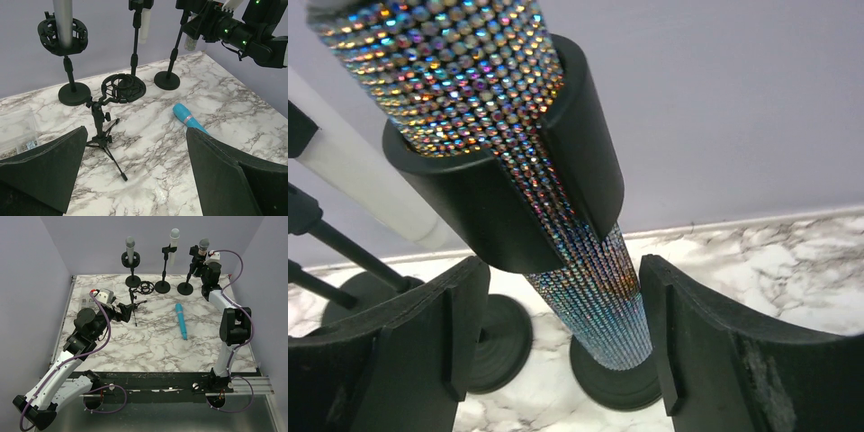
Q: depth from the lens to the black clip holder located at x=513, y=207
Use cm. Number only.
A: 7.6
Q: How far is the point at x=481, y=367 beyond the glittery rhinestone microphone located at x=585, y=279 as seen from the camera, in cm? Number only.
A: 26.6
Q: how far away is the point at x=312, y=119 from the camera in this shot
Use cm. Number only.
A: 17.2
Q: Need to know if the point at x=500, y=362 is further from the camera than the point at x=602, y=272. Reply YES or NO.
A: YES
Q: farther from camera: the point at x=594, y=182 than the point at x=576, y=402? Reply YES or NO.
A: NO
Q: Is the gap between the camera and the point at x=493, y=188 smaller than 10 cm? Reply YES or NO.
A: YES
